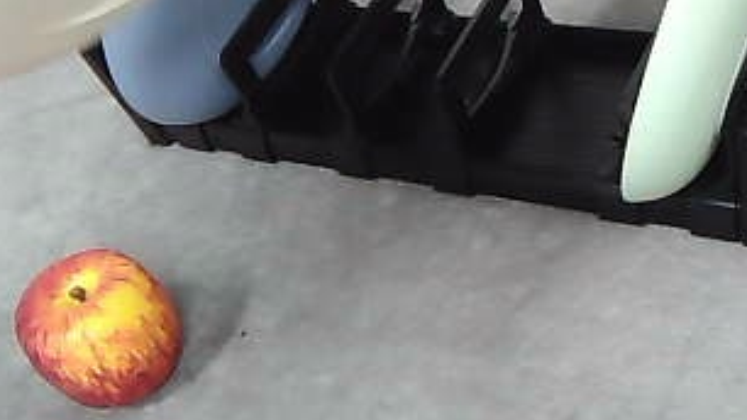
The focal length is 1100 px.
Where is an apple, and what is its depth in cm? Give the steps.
Position in the image: (96, 325)
Edge pixels: (47, 269), (152, 388)
Size in the image = √((152 − 47)² + (388 − 269)²) = 159 px
Real size ≈ 7.7 cm
Distance from the camera = focal length × real size / size in the image = 1100 × 7.7 / 159 = 53.3 cm
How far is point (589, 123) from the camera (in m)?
0.575
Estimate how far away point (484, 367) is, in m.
0.509
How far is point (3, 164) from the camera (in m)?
0.709
